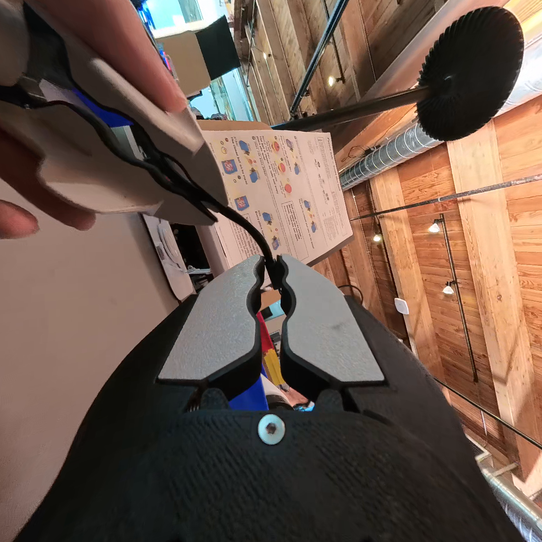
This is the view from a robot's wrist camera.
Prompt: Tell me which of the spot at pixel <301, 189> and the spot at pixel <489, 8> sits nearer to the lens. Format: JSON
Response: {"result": "spot at pixel <301, 189>"}

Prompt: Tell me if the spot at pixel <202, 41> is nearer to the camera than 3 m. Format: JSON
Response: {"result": true}

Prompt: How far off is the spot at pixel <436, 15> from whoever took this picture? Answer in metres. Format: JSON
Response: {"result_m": 1.28}

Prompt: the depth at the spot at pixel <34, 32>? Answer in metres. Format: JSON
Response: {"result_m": 0.08}

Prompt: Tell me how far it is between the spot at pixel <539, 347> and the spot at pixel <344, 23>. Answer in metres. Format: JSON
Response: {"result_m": 4.49}

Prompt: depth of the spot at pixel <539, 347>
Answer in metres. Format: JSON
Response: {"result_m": 2.37}

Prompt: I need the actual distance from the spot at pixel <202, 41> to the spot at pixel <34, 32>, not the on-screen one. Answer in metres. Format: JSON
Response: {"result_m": 2.08}

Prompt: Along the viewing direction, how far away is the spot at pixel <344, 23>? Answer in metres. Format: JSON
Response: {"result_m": 2.99}

